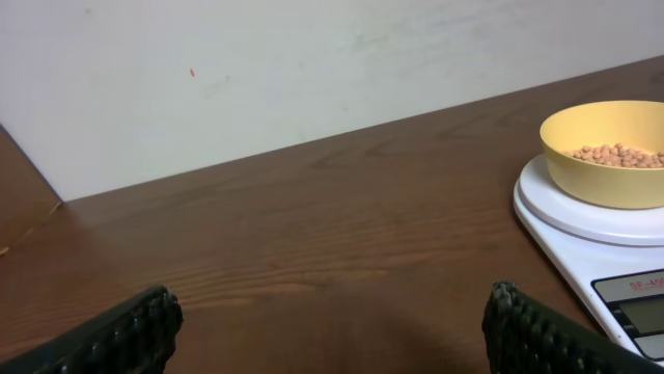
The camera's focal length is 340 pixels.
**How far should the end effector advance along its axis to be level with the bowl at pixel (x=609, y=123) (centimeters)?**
24 centimeters.

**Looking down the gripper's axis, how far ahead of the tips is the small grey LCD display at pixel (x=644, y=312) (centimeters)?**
9 centimeters.

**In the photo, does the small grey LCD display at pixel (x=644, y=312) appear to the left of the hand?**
Nope.

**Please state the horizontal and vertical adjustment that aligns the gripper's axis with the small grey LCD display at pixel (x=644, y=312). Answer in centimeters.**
20 centimeters right, 9 centimeters down.

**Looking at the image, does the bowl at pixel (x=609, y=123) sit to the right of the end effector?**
Yep.

